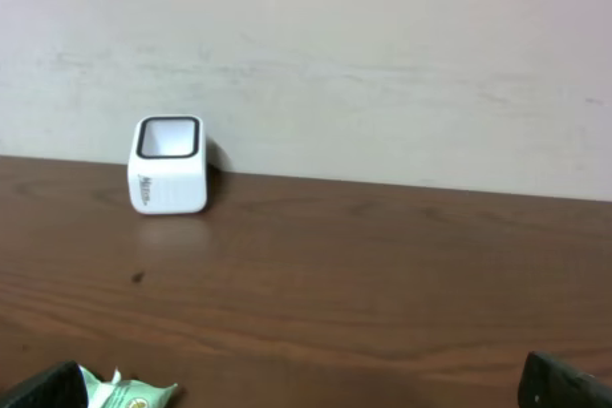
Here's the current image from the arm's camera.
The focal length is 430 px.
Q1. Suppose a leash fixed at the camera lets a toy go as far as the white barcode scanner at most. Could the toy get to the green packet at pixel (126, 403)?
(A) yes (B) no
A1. A

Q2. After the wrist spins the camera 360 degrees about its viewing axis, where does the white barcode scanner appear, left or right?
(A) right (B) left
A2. B

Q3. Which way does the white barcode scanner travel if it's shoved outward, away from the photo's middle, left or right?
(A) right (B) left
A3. B

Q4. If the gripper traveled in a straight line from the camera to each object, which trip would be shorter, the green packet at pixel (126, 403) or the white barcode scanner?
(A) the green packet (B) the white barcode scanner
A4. A

